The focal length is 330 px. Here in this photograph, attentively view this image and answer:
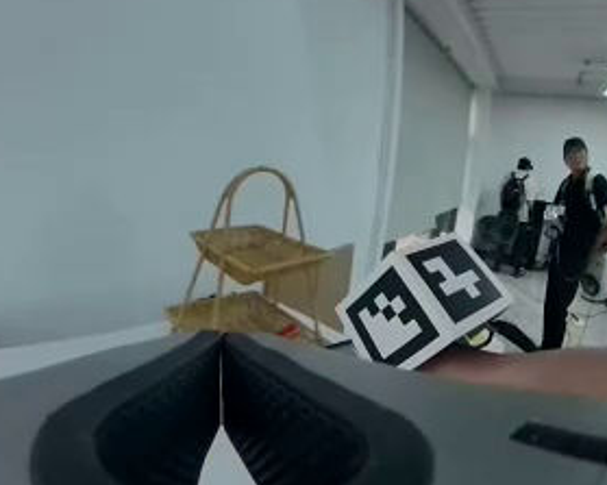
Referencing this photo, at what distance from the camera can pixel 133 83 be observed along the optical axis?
57.9cm

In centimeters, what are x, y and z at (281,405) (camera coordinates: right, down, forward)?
(-0.4, 4.4, 8.7)

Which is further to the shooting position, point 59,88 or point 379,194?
point 379,194

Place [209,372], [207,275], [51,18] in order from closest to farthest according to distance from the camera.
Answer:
[209,372] → [51,18] → [207,275]

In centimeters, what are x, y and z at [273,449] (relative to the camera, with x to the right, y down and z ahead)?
(-0.6, 6.1, 9.3)

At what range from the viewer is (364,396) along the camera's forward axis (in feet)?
0.27

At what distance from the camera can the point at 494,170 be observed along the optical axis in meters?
4.62

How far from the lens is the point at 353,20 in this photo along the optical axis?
1.20 m

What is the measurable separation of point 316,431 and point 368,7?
5.472 feet

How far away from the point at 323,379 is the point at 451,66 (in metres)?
3.71

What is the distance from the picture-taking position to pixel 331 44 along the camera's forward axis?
1.11 m

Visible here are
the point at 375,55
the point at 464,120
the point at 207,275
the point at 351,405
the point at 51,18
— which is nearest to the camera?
the point at 351,405

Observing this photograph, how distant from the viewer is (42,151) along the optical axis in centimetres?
47.3

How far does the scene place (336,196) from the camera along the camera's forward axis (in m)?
1.38

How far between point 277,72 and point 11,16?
0.74m

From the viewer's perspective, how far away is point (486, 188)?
15.475ft

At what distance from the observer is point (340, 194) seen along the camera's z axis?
1403 millimetres

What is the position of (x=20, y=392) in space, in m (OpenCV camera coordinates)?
(-0.064, 0.040, 0.059)

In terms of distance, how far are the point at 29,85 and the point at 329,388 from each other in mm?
671

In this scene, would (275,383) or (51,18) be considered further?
(51,18)

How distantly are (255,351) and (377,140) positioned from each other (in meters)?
1.62

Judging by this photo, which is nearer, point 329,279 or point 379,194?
point 329,279

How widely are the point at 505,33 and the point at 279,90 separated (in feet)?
11.03
